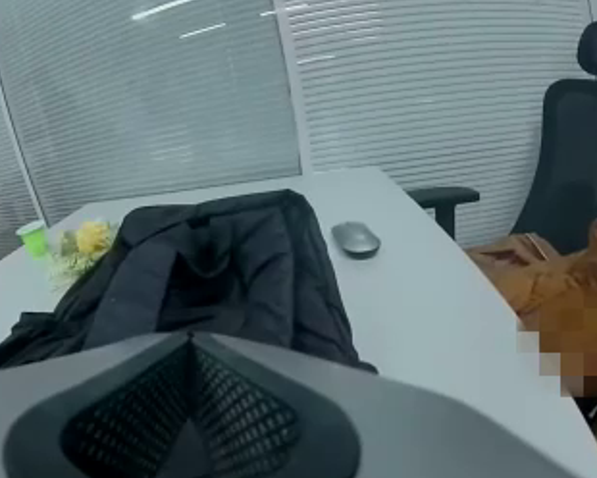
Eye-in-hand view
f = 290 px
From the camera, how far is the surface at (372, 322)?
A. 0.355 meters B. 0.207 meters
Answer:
A
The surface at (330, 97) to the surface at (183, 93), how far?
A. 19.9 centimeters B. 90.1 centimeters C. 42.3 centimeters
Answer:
C
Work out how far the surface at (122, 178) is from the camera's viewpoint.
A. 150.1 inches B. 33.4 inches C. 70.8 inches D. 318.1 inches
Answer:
B
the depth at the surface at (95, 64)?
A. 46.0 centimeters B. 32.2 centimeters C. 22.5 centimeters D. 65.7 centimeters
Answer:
D
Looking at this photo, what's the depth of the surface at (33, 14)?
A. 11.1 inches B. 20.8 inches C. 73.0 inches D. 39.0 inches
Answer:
B
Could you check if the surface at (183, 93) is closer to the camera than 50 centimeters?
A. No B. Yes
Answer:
A
